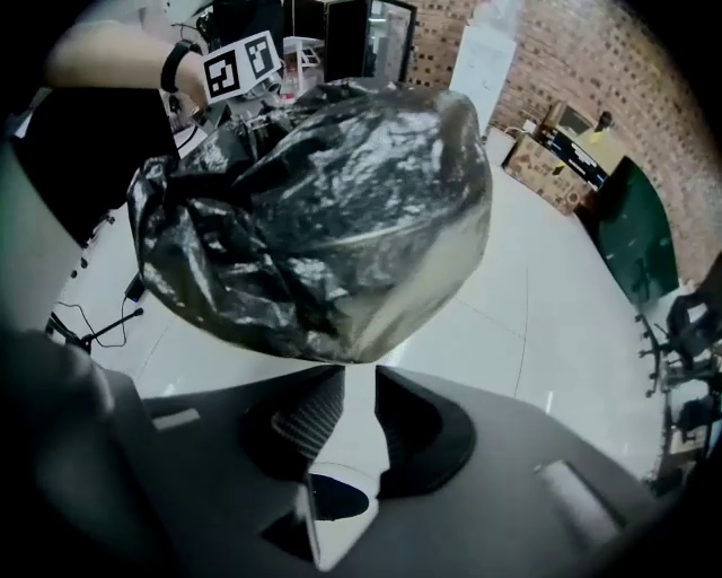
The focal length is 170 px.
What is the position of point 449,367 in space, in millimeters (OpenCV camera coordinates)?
(177, 171, 300)

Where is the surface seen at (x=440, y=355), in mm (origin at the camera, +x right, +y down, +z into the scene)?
(160, 147, 312)

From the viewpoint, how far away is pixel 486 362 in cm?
30.4

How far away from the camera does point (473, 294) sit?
0.384 meters

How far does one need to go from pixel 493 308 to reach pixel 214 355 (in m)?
0.665

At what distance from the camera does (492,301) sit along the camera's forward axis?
1.233 feet

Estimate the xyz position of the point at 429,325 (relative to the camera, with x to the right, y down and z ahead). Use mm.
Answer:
(143, 91, 340)

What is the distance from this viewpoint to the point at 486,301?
37.5 centimetres

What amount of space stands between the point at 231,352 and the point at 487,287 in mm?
635

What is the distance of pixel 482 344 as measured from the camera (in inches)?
12.70

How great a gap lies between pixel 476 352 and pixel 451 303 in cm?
12.5

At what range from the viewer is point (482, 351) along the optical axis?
315mm

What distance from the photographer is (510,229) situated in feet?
1.749

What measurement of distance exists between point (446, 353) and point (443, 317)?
3.08 inches

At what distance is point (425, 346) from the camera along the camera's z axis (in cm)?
32.0

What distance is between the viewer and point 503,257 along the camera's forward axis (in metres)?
0.454

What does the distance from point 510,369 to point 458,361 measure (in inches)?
5.97

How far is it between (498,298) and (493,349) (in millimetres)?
142
